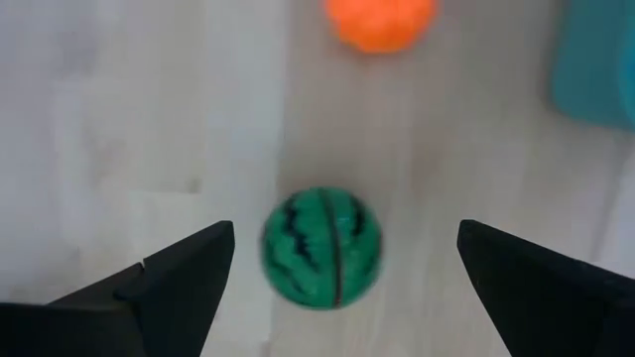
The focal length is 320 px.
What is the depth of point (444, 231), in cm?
19.3
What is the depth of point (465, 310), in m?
0.203
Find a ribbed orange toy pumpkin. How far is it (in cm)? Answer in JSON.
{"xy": [380, 25], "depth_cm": 13.9}
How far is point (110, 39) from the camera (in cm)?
18.2
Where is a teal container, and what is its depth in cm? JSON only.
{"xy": [593, 70], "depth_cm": 13.2}
